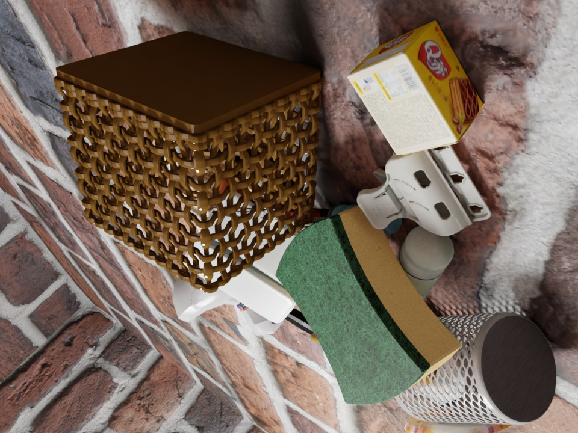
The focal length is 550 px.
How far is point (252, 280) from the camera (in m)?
0.90
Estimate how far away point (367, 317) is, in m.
0.73
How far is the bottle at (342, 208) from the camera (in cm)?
80.4
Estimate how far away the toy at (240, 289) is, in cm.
118.2
